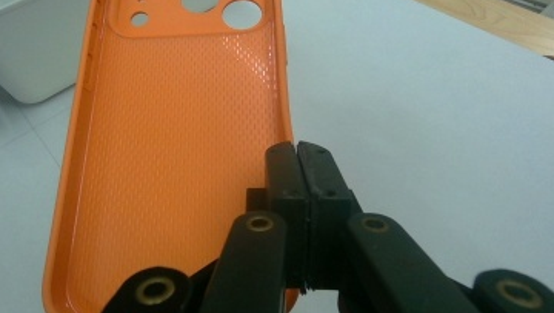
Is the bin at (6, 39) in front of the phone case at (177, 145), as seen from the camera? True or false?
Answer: False.
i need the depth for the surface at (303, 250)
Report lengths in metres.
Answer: 0.079 m.
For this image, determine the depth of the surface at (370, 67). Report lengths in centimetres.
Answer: 32.8 cm.
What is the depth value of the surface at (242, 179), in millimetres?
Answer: 139 mm.
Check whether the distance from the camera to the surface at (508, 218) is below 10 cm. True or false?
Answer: False.
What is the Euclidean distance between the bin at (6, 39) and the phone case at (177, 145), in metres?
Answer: 0.219 m.
